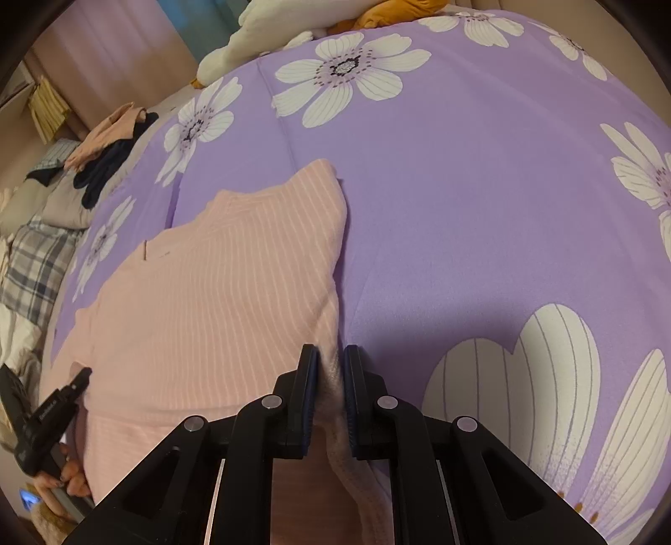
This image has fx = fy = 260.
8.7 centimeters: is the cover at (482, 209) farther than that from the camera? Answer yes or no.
yes

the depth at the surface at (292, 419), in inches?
roughly 2.8 inches

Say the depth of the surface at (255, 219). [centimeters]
roughly 17.2 centimeters

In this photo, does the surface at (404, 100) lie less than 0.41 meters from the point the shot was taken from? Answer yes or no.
yes

